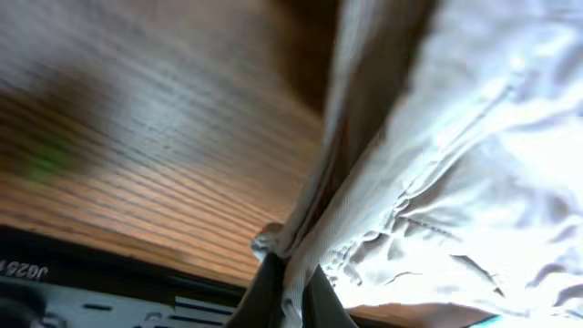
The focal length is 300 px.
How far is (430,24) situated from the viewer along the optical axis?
12.3cm

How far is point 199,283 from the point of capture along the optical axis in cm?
23.0

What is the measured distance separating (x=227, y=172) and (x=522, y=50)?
0.16m

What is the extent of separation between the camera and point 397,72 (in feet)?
0.43

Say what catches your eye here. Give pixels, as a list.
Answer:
- shorts (428, 182)

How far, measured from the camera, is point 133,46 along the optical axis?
4.36 inches

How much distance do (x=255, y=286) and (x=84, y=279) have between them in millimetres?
145

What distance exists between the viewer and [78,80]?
0.377ft

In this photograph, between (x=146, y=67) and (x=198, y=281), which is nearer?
(x=146, y=67)

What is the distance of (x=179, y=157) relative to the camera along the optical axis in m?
0.15

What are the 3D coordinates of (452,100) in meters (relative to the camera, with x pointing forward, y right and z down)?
(0.146, 0.079, -0.032)

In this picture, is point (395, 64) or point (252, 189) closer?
point (395, 64)

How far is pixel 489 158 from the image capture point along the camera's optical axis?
0.18 meters

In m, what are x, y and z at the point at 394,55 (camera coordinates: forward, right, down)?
(0.127, 0.044, -0.047)

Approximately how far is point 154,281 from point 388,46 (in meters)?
0.20

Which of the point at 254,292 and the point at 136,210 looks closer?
the point at 254,292

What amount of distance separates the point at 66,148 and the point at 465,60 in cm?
18.8

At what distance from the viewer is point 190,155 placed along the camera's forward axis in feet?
0.49
